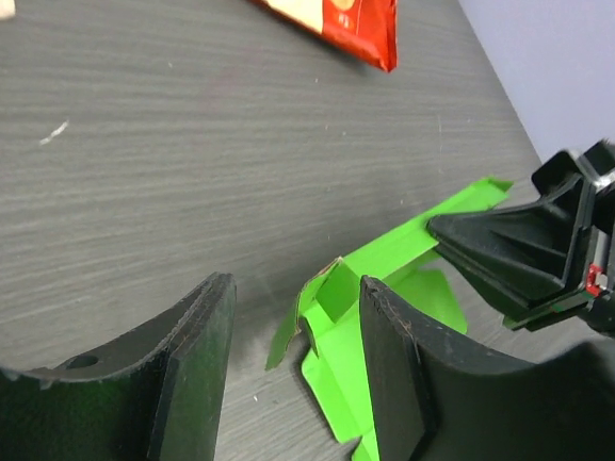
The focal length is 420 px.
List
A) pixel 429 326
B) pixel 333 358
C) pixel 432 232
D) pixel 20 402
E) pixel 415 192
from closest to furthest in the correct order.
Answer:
pixel 20 402 → pixel 429 326 → pixel 432 232 → pixel 333 358 → pixel 415 192

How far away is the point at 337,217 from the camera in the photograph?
37.2cm

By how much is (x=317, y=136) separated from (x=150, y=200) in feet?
0.582

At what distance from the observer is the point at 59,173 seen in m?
0.257

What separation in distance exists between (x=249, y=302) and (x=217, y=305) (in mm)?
181

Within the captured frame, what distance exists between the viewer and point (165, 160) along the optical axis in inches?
11.85

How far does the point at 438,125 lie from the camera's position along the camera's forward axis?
530 millimetres

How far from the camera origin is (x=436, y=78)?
0.578 metres

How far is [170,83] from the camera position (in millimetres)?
328

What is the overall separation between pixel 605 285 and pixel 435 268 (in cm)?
19.6

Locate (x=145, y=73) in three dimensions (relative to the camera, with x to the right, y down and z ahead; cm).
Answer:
(-12.4, -12.0, 31.9)

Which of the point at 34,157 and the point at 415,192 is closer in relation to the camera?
the point at 34,157

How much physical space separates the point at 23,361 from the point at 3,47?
0.658 ft

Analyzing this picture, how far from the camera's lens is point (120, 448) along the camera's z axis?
0.060m

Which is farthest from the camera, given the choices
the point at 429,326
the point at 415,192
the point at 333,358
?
the point at 415,192

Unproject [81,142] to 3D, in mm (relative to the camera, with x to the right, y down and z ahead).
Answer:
(-148, -58, 272)

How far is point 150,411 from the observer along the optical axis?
0.218 ft

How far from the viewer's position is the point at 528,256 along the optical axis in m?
0.250

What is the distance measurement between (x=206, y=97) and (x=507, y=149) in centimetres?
46.6

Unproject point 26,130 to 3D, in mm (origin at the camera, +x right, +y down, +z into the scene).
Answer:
(-174, -62, 255)

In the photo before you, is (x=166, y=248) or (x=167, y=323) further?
(x=166, y=248)

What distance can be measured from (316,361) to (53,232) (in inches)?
7.47

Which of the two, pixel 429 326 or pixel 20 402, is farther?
pixel 429 326
